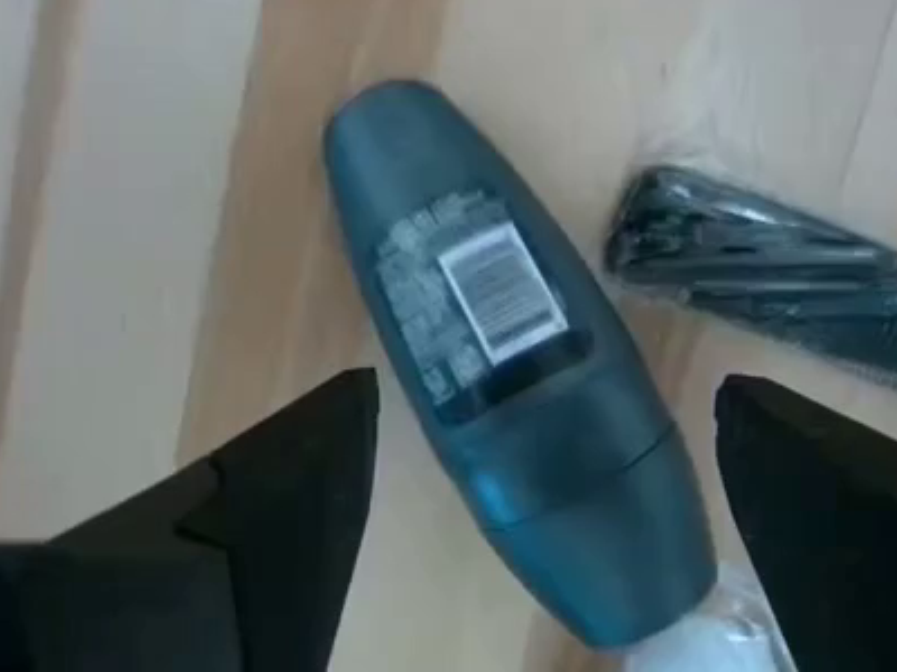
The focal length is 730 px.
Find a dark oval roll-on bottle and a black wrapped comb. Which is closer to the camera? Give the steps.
Dark oval roll-on bottle: at (501, 453), depth: about 12.8 cm
Black wrapped comb: at (871, 310), depth: about 16.3 cm
Comparison: 12.8 < 16.3
Closer: dark oval roll-on bottle
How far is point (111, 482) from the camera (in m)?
0.16
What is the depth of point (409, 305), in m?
0.13
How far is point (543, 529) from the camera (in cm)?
12.8
